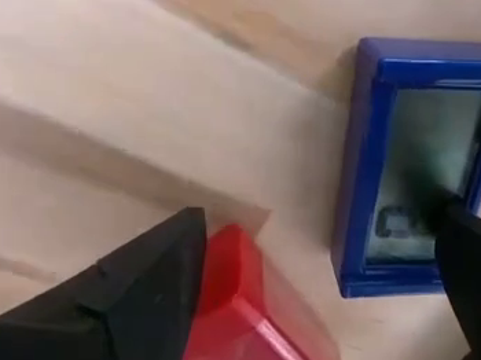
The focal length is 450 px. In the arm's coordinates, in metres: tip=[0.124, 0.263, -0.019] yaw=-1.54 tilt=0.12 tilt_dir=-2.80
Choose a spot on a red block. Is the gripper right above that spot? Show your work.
Red block: pixel (248, 331)
Going straight down, the gripper lands at: (327, 215)
Error right in the image ≈ -0.020 m
Error up in the image ≈ -0.017 m
Image right, in the arm's axes = (cos(yaw), sin(yaw)) = (cos(-1.54), sin(-1.54)) = (0.031, -1.000)
Image up, in the arm's axes = (-sin(yaw), cos(yaw)) = (1.000, 0.031)
Move = error right × image right + error up × image up = -0.020 × (0.031, -1.000) + (-0.017) × (1.000, 0.031) = (-0.018, 0.019) m
Target = tip + move = (0.124, 0.263) + (-0.018, 0.019) = (0.106, 0.282) m
Length of the move = √((-0.018)² + 0.019²) = 0.026 m
Lined up (within 0.02 m)? 0.026 ≥ 0.02, so no
